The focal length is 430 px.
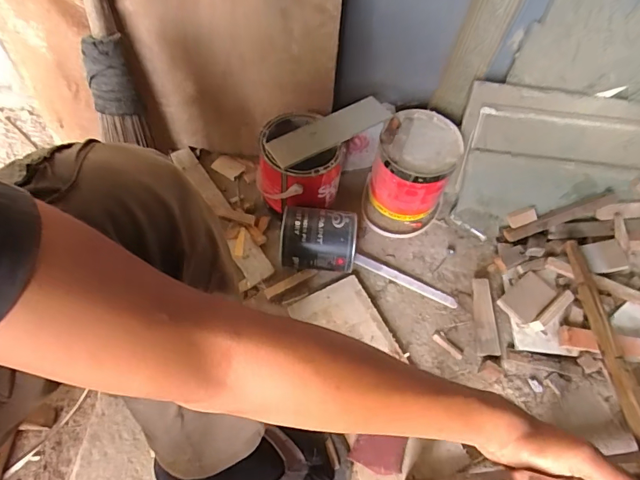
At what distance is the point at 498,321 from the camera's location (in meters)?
0.759

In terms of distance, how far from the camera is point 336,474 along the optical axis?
60.7 cm

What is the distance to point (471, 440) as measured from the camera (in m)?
0.338

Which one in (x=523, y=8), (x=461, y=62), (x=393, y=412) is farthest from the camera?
(x=461, y=62)

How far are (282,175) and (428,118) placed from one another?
0.980 ft

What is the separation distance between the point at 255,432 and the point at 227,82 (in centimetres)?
61.5

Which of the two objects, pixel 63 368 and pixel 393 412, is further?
pixel 393 412

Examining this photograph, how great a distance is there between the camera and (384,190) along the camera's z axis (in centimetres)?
82.4

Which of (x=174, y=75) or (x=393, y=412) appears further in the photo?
(x=174, y=75)

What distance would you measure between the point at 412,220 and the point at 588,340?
37.0 cm

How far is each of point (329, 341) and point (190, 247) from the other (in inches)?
4.47

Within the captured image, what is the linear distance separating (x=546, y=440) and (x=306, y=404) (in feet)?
0.666

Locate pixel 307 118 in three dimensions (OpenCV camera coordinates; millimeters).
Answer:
(-22, -220, 775)

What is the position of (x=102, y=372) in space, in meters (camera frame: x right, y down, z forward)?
(-0.104, 0.064, 0.205)

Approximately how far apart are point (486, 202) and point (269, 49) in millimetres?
507

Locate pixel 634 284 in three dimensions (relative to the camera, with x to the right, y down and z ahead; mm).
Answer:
(588, 84, 796)

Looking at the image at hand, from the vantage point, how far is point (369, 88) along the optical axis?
0.900m

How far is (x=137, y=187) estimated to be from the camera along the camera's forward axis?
26.5 cm

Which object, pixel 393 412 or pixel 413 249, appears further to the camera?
pixel 413 249

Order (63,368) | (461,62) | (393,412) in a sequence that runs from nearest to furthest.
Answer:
(63,368) < (393,412) < (461,62)

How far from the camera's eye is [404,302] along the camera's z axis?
77.2 centimetres

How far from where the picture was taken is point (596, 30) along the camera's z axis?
73.7cm

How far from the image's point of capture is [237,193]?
34.25 inches
